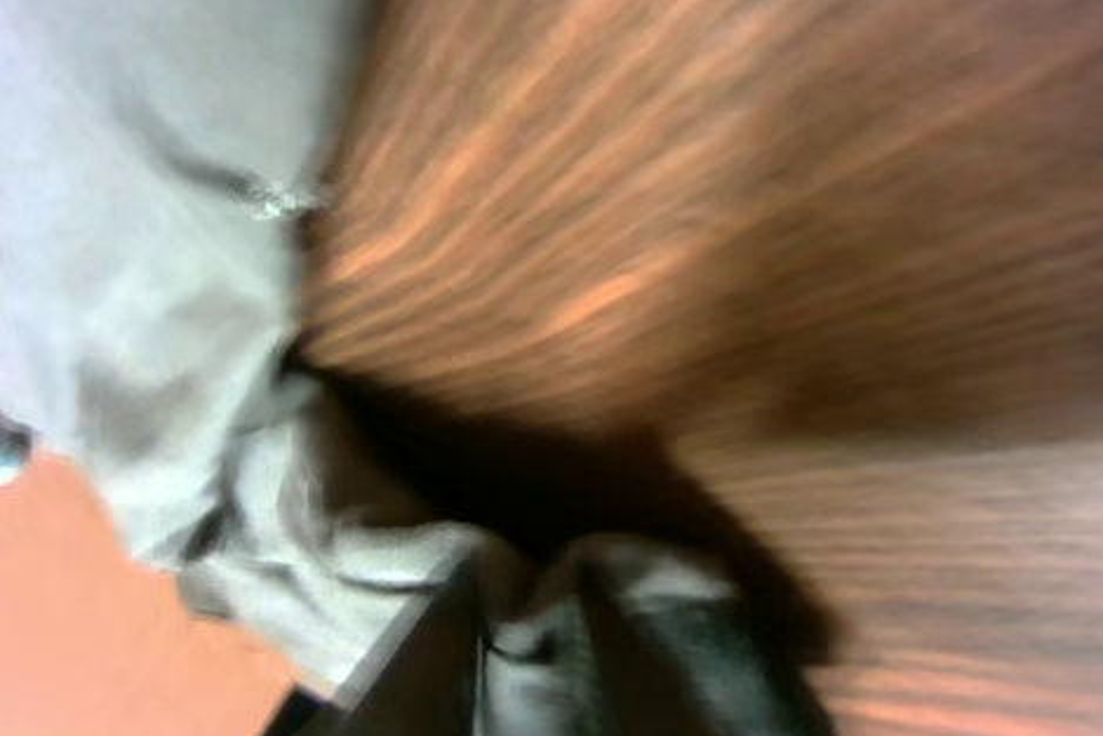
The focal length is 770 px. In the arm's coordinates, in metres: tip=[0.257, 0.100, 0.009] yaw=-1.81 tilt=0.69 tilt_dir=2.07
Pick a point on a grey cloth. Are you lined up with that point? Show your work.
Grey cloth: pixel (59, 114)
Spot straight below the gripper: (606, 460)
Gap right in the picture ≈ -0.095 m
Gap up in the picture ≈ 0.026 m
Picture right, in the arm's axes = (cos(yaw), sin(yaw)) = (cos(-1.81), sin(-1.81)) = (-0.237, -0.972)
Picture up, in the arm's axes = (-sin(yaw), cos(yaw)) = (0.972, -0.237)
Move = gap right × picture right + gap up × picture up = -0.095 × (-0.237, -0.972) + 0.026 × (0.972, -0.237) = (0.048, 0.086) m
New position = tip + move = (0.257, 0.100) + (0.048, 0.086) = (0.305, 0.186) m
Length of the move = √(0.048² + 0.086²) = 0.098 m
Lined up (within 0.02 m)? 0.098 ≥ 0.02, so no
